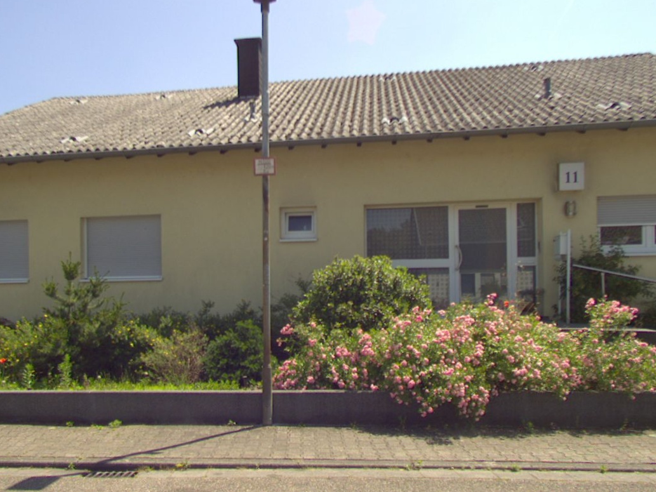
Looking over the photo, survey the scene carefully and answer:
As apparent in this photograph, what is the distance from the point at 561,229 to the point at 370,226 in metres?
3.16

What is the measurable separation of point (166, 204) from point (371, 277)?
16.0ft

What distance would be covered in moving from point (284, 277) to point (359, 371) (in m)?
4.28

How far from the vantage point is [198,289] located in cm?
1144

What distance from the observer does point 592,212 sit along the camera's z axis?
36.4 ft

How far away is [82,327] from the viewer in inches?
348

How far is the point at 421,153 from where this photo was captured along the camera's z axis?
1136 centimetres

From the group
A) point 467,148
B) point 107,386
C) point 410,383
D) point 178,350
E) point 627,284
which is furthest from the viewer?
point 467,148

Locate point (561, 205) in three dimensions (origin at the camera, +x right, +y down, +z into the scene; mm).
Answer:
(3818, -635, 11106)

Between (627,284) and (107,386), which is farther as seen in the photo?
(627,284)

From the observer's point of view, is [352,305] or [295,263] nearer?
[352,305]

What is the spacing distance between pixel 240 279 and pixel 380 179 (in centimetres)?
302

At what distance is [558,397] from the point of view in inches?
283

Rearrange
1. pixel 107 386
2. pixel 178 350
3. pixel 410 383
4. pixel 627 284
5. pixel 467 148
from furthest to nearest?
1. pixel 467 148
2. pixel 627 284
3. pixel 178 350
4. pixel 107 386
5. pixel 410 383

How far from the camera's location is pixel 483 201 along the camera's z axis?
37.9 ft

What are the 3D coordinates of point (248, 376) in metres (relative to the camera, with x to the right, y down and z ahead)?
(-1.06, 1.67, 8.20)

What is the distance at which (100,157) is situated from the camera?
11327 millimetres

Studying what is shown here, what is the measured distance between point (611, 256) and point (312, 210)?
4.92m

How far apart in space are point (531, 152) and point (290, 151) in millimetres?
4076

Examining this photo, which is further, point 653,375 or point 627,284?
point 627,284

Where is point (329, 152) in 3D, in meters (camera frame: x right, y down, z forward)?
(-0.01, -1.63, 11.53)

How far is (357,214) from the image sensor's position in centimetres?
1134

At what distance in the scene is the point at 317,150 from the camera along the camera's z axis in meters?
11.5
